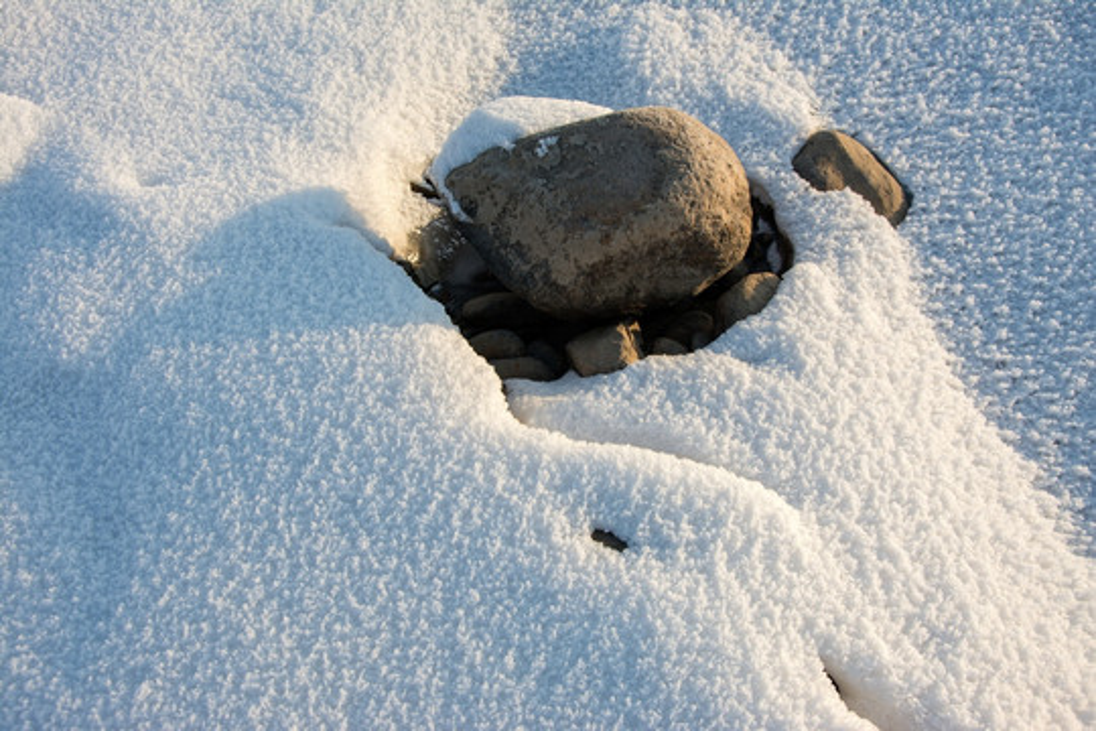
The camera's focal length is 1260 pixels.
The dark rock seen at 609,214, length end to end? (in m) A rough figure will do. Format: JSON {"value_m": 0.3}
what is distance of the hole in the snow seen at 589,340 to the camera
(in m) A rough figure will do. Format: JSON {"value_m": 1.4}
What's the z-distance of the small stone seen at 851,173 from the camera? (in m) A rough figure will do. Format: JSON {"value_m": 1.6}
